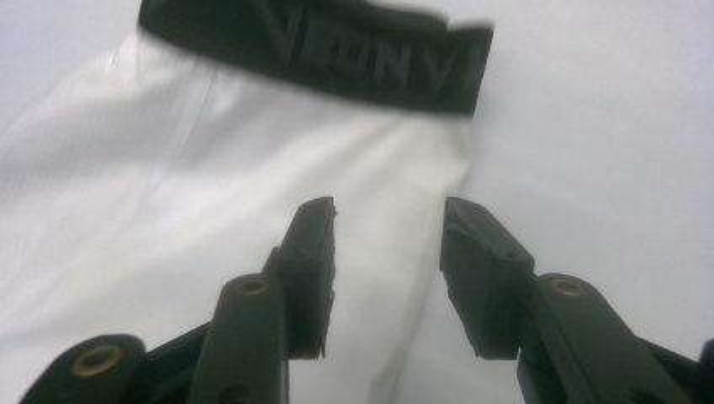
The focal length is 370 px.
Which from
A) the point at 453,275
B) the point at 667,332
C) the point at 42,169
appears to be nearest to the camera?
the point at 453,275

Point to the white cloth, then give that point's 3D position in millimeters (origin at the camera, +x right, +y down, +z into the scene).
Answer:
(167, 169), at (-88, -15, 170)

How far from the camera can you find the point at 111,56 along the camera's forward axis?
18.6 centimetres

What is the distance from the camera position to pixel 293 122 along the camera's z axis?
17.4 centimetres

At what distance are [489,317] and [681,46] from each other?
0.667ft

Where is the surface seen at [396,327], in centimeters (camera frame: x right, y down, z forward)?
(1.6, 5.2, 15.0)

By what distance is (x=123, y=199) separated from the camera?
6.55 inches

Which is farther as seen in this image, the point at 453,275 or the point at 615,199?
the point at 615,199

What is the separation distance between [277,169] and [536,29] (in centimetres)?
15.0

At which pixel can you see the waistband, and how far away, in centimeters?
[337,58], 17.2 centimeters

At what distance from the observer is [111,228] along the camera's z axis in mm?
163

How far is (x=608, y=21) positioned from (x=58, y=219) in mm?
286

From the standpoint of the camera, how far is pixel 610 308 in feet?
0.203

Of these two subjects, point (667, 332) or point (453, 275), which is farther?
point (667, 332)

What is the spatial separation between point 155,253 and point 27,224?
62mm

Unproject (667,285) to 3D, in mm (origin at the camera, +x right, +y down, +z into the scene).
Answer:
(131, 35, 153)

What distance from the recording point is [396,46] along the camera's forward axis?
16.8 cm

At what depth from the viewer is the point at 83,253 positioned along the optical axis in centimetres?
16.0

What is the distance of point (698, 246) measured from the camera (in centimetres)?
15.7
